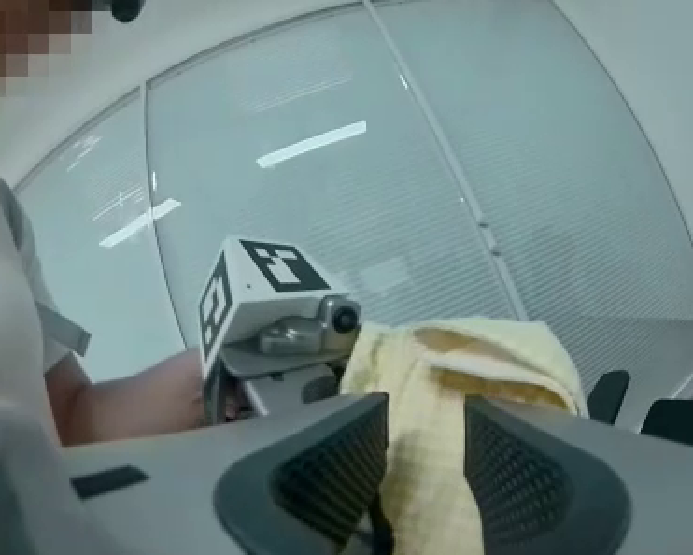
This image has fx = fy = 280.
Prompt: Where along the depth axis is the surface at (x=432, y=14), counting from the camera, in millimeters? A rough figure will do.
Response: 986 mm

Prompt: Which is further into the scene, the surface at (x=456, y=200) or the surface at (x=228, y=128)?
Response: The surface at (x=228, y=128)

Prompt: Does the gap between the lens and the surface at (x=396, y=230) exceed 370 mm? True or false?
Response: True

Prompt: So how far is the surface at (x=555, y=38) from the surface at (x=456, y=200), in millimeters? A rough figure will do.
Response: 1175 mm

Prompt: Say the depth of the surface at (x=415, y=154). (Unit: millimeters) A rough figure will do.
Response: 927 mm

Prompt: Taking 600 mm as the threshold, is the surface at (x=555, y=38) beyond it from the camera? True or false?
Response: True

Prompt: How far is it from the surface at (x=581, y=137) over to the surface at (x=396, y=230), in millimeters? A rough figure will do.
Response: 934 mm

